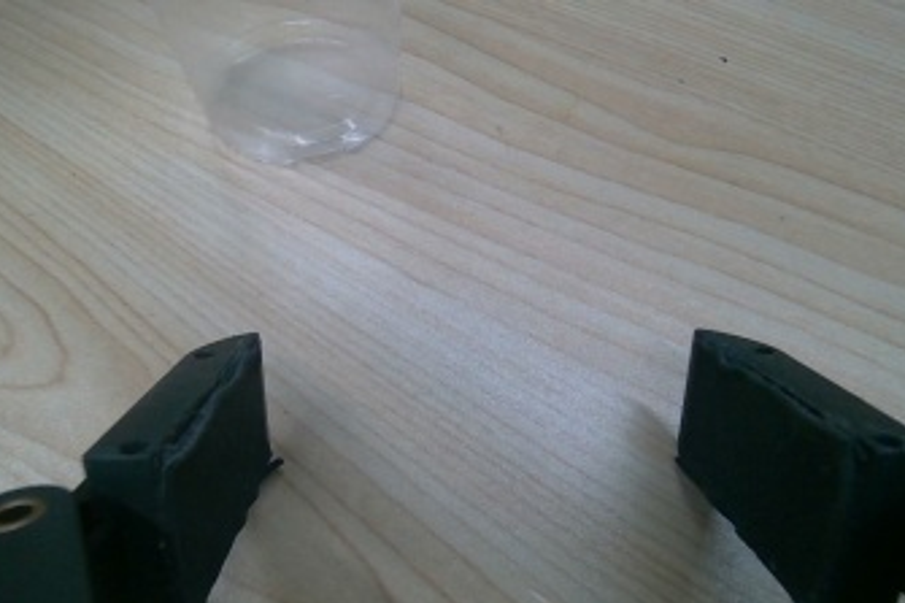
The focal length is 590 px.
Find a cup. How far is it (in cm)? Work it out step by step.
Position in the image: (290, 60)
Edges: (190, 82), (398, 82)
Size in the image = 398 - 190 = 208 px
Actual size: about 4.8 cm
Depth = focal length * actual size / size in the image = 590 * 4.8 / 208 = 13.6 cm
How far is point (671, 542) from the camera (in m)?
0.095
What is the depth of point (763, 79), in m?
0.152
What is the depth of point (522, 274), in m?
0.122
